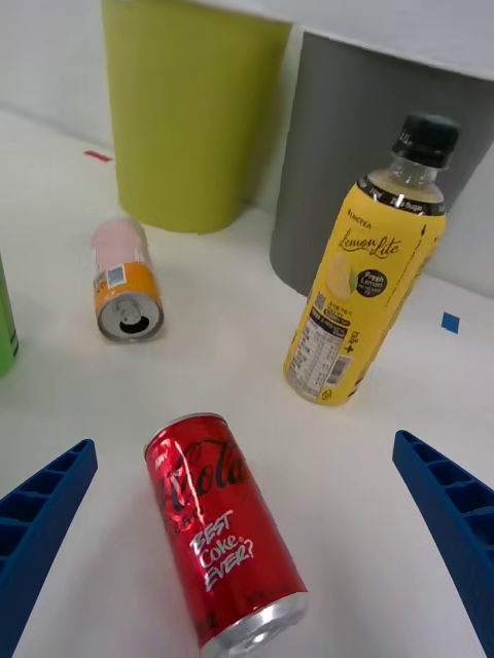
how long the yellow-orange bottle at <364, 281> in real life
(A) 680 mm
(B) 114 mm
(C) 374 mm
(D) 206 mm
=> (D) 206 mm
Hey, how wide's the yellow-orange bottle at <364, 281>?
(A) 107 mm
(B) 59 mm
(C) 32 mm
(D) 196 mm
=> (B) 59 mm
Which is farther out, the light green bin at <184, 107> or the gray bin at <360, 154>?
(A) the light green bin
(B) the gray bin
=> (A) the light green bin
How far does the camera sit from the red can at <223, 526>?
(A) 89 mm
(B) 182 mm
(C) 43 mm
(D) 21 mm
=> (B) 182 mm
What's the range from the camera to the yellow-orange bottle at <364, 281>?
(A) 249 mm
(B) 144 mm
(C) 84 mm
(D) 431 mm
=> (A) 249 mm
